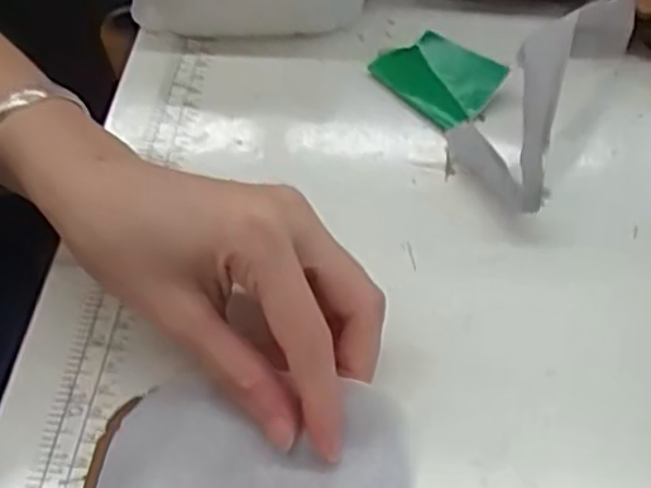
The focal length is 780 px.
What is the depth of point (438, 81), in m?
0.378
